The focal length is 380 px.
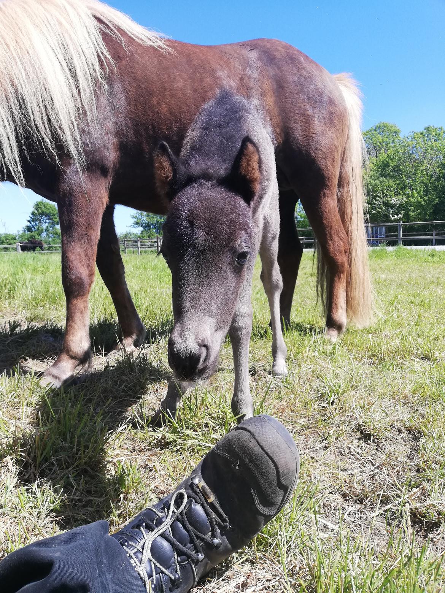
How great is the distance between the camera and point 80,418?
75.7 inches

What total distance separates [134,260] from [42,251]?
43.5 feet

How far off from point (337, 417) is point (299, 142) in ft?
7.22

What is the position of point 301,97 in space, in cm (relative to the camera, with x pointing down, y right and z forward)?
(-163, 65, 312)

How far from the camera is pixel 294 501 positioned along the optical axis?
4.42 feet

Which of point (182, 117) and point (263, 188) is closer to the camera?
point (263, 188)

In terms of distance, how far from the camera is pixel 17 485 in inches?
58.2

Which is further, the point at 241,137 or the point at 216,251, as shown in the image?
the point at 241,137

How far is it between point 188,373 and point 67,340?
1.17 metres

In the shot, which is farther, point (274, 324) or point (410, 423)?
point (274, 324)

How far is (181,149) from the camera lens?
6.61ft

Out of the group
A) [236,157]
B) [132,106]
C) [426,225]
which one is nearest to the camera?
[236,157]

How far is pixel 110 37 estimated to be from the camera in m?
2.53

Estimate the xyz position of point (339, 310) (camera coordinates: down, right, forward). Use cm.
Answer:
(13, 106, 345)

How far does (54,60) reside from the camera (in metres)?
2.23

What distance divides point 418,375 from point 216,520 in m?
1.72

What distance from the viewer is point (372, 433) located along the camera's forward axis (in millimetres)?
1844

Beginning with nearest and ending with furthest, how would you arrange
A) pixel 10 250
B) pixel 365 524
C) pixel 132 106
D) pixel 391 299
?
1. pixel 365 524
2. pixel 132 106
3. pixel 391 299
4. pixel 10 250

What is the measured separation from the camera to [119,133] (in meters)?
2.37

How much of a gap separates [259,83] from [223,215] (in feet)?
6.20

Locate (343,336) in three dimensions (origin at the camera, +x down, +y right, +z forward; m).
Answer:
(0.35, 1.06, 3.34)

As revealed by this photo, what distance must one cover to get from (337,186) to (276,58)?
4.08 feet

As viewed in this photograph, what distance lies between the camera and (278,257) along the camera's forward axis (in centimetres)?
373
